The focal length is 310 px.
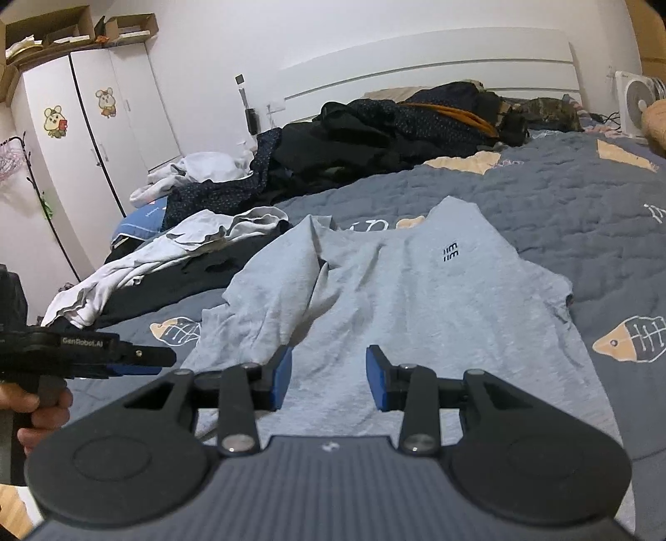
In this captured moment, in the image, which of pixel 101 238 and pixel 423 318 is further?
pixel 101 238

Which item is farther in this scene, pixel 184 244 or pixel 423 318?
pixel 184 244

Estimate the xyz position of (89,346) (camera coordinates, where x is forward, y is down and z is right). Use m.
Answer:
(0.176, 0.050, -0.179)

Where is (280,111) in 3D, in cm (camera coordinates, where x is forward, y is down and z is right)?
(178.7, -109.0, -31.5)

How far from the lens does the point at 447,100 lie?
2.572ft

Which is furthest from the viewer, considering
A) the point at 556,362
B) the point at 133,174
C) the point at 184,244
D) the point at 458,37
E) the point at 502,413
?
the point at 133,174

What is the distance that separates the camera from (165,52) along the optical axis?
172.8 centimetres

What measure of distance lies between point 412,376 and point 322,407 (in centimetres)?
16.0

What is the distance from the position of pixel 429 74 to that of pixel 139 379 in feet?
5.69

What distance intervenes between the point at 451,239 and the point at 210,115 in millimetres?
2314

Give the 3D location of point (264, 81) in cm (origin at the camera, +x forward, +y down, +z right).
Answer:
(171.7, -130.9, -43.2)

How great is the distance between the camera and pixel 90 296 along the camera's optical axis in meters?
0.50

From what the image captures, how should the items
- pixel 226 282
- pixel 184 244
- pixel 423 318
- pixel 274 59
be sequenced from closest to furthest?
pixel 423 318
pixel 226 282
pixel 184 244
pixel 274 59

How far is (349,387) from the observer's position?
0.24 meters

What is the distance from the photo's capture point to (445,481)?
0.142ft

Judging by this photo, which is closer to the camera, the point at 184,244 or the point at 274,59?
the point at 184,244

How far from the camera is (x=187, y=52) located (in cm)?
169.8

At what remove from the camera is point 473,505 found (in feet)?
0.12

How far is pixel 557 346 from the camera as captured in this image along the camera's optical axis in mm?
190

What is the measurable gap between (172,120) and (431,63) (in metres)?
2.07

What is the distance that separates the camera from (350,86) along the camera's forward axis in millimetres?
1509

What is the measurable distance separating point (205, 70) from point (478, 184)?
7.184 feet

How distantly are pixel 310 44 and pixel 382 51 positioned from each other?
0.46 m
